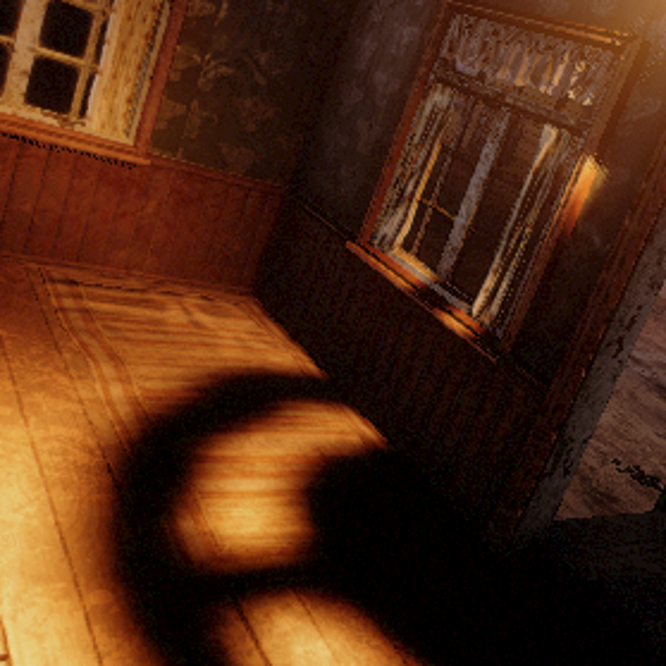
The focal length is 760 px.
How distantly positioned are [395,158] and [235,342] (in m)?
1.52

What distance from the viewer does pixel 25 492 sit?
3.12 m

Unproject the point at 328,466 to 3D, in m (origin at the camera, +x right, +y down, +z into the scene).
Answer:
(0.01, 0.65, 3.89)

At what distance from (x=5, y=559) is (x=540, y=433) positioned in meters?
2.15

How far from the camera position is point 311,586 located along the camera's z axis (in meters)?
3.07

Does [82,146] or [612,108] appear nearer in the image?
[612,108]

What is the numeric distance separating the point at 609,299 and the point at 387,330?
5.44 ft

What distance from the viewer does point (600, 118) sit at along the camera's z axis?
3.31m

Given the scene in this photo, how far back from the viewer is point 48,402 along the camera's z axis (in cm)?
375

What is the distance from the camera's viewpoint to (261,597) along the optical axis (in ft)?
9.62

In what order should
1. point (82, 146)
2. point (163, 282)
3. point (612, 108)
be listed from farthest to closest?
1. point (163, 282)
2. point (82, 146)
3. point (612, 108)

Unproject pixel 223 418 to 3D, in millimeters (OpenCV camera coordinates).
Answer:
(-509, 419, 3995)

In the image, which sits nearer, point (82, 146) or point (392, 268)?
point (392, 268)

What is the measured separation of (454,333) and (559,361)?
28.7 inches

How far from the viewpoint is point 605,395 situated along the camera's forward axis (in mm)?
3464

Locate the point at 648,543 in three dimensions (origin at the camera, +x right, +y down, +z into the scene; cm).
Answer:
(184, 121, 424)

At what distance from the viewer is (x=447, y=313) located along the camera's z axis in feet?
13.4

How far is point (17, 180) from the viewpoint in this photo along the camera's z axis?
4.96m

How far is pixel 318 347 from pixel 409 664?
8.80ft

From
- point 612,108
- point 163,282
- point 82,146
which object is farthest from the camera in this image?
point 163,282

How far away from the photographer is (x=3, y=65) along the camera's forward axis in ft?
59.9

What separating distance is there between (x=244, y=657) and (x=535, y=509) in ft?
5.24
